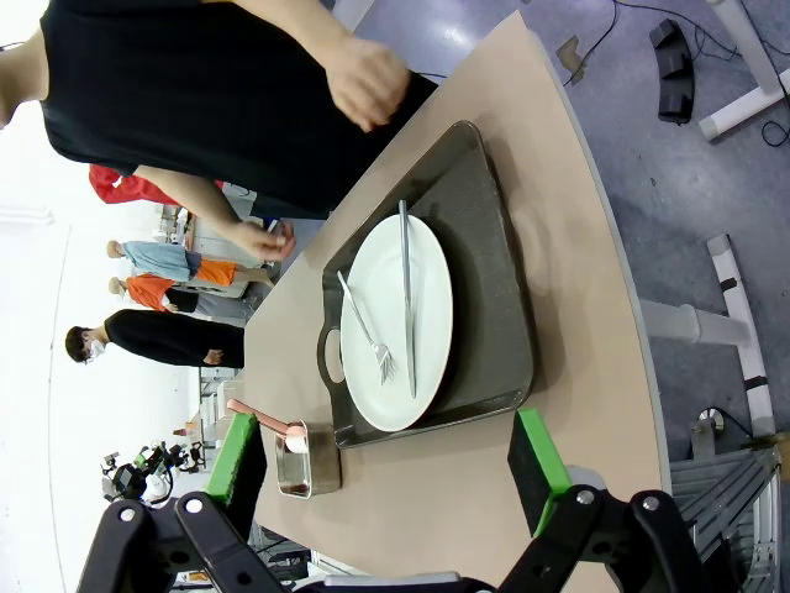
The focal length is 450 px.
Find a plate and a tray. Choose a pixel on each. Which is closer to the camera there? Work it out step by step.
Plate: pixel (388, 407), depth ~ 52.4 cm
Tray: pixel (451, 190), depth ~ 47.1 cm
Compare the depths: 47.1 < 52.4
Closer: tray
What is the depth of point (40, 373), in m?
2.797
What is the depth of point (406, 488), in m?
0.508
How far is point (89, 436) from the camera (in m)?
2.932
